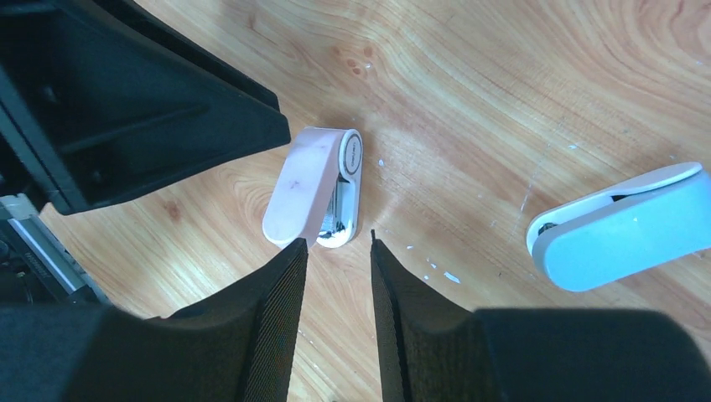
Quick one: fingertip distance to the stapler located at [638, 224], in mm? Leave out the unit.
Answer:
108
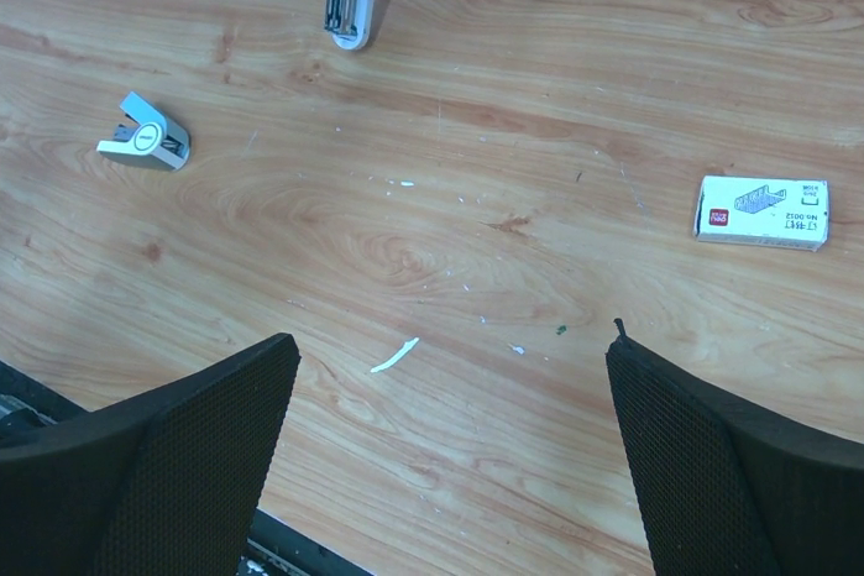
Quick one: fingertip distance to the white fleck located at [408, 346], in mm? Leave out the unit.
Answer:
160
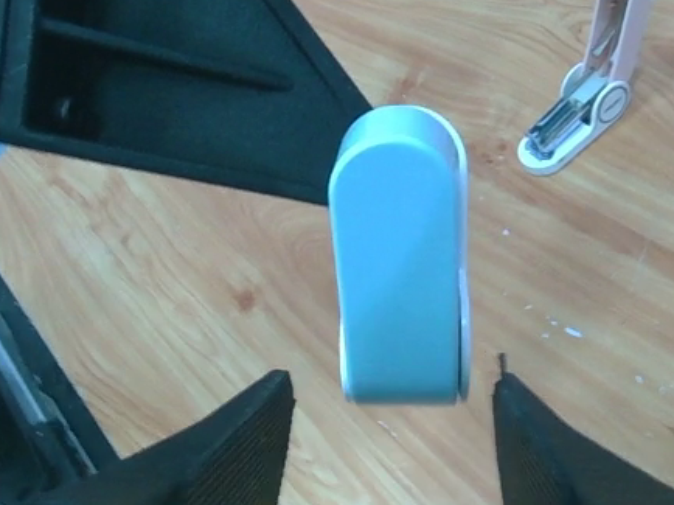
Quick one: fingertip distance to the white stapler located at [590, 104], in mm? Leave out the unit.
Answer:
254
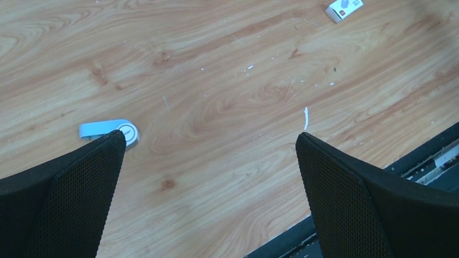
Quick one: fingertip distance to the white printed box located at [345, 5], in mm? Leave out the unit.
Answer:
417
